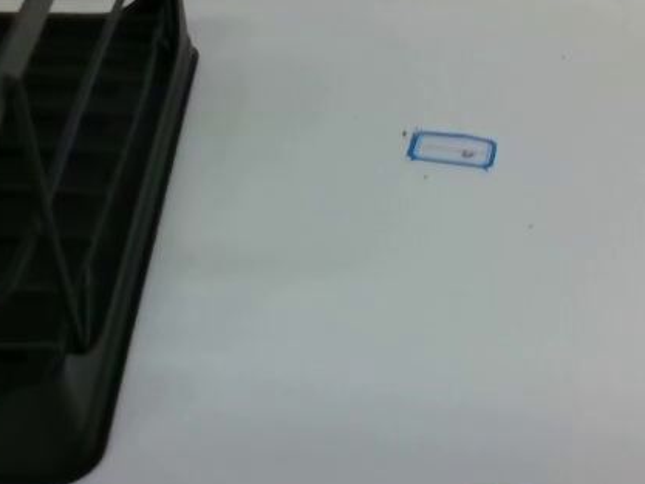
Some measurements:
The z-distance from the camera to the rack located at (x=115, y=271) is 32.8 centimetres.
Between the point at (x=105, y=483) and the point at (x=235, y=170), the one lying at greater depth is the point at (x=235, y=170).
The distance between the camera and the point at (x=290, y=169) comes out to 41.5 centimetres.
